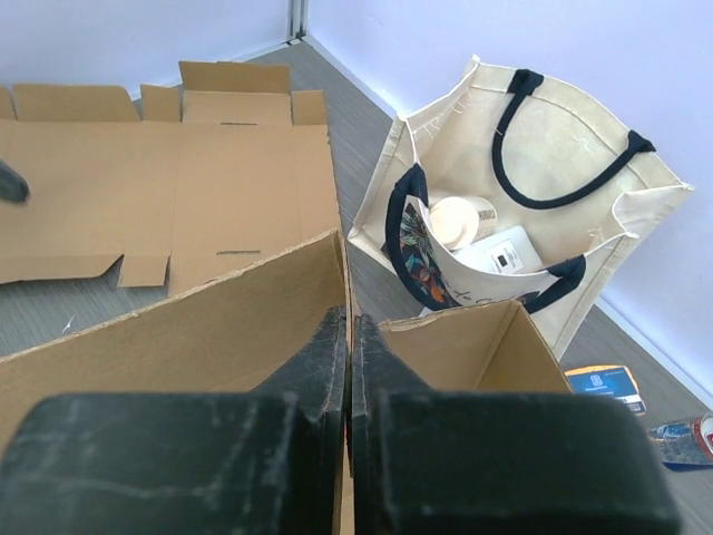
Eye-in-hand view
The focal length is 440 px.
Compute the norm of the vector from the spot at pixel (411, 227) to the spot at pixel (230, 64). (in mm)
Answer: Close to 424 millimeters.
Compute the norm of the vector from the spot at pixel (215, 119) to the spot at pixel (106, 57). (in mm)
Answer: Close to 201 millimeters.
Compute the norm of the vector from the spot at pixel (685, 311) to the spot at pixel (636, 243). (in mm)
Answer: Close to 301 millimeters.
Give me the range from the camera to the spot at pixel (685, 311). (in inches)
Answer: Looks like 23.5 inches.
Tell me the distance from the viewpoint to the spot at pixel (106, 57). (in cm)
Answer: I'd estimate 70.6 centimeters.
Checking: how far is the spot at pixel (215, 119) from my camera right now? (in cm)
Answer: Roughly 72.3 centimeters from the viewpoint.
